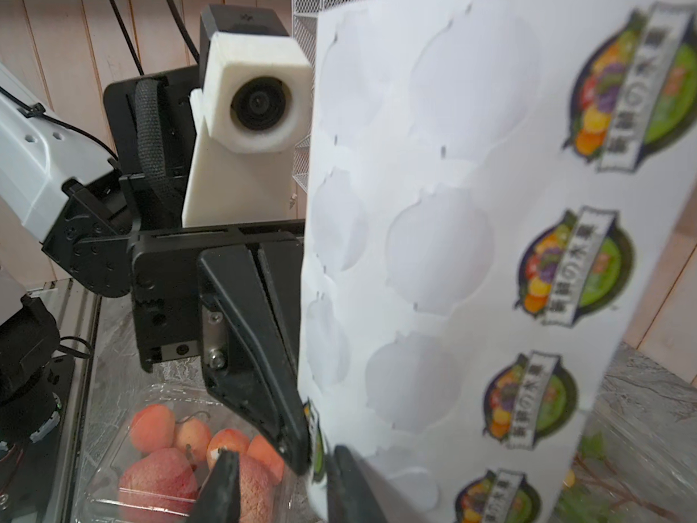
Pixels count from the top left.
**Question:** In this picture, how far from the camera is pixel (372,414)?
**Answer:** Looks like 3.4 inches.

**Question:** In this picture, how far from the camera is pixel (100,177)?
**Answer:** Looks like 9.0 inches.

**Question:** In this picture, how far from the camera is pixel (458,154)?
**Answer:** Looks like 2.7 inches.

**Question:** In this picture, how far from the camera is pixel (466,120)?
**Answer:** Looks like 2.6 inches.

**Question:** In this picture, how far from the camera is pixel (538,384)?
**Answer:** Looks like 3.2 inches.

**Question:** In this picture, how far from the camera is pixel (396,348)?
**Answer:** Looks like 3.2 inches.

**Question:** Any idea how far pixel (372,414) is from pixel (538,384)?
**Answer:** Roughly 1.3 inches in a straight line.

